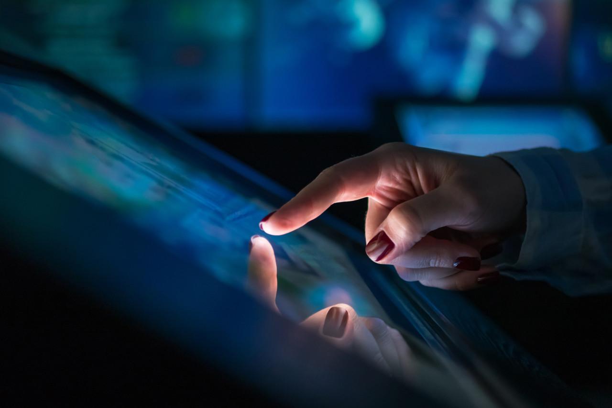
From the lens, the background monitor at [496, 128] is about 1.6 m away.
